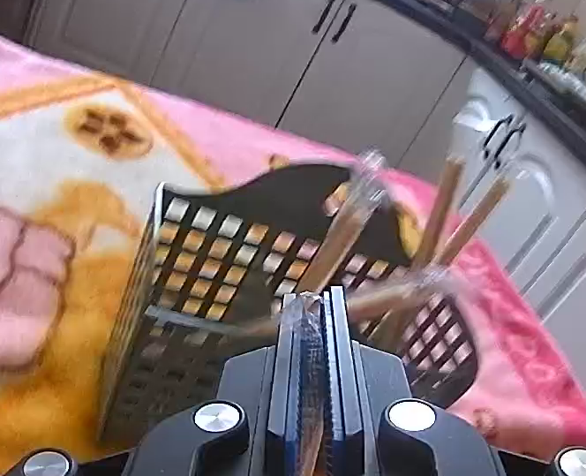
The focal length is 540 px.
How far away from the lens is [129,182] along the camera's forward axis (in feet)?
1.49

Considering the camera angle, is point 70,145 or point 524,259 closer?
point 70,145

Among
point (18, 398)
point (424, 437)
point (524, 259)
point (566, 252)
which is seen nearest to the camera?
point (424, 437)

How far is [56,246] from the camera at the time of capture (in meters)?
0.35

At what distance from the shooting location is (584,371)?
77.0 cm

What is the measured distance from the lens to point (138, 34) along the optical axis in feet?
4.89

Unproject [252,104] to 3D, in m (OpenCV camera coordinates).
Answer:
(-0.124, -0.406, 1.627)

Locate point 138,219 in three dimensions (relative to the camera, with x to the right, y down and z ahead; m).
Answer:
(-0.123, -0.013, 0.421)

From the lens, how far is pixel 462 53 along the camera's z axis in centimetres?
153.2

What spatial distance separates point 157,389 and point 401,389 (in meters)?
0.18

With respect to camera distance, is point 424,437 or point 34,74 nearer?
point 424,437

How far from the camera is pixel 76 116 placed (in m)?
0.49

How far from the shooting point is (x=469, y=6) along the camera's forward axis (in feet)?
5.93

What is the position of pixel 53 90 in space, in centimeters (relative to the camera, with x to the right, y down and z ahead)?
(-24.8, -14.7, 50.8)

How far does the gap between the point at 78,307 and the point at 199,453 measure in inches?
11.01

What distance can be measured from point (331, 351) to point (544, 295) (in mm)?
949

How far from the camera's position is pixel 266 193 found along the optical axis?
0.885 feet

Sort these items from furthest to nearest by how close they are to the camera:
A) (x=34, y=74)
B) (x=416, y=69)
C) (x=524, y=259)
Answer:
(x=416, y=69) > (x=524, y=259) > (x=34, y=74)

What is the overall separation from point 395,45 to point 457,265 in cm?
107.4

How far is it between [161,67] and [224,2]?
280mm

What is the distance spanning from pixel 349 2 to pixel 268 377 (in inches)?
60.08

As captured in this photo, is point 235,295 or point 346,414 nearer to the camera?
point 346,414

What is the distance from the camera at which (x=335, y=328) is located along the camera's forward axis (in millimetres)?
109
